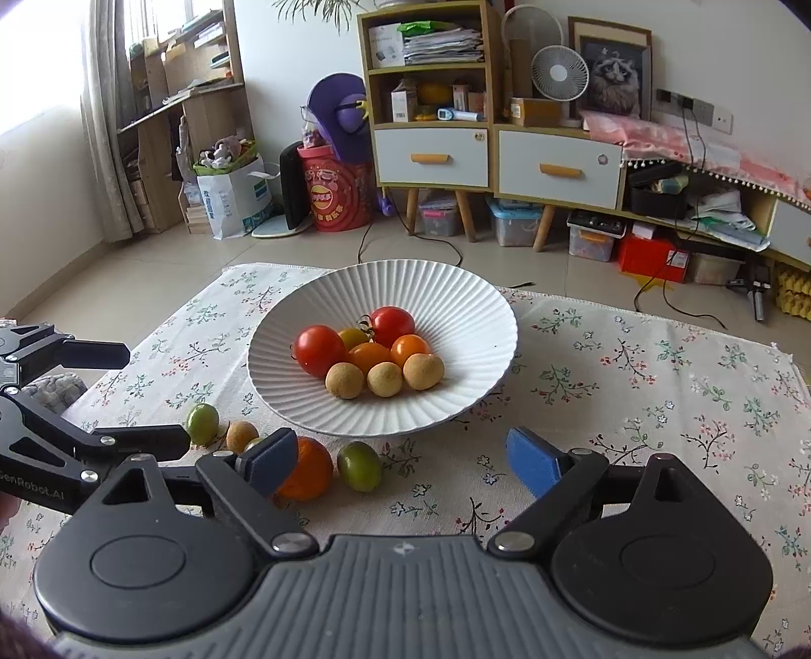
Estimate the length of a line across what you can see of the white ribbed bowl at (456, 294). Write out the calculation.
Actual size ~ 19.9 cm
Edges: (248, 375), (516, 323)
Size in the image = sqrt((516 - 248)**2 + (375 - 323)**2) = 273 px
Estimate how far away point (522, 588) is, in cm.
4.4
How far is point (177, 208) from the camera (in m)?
1.810
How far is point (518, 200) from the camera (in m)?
1.108
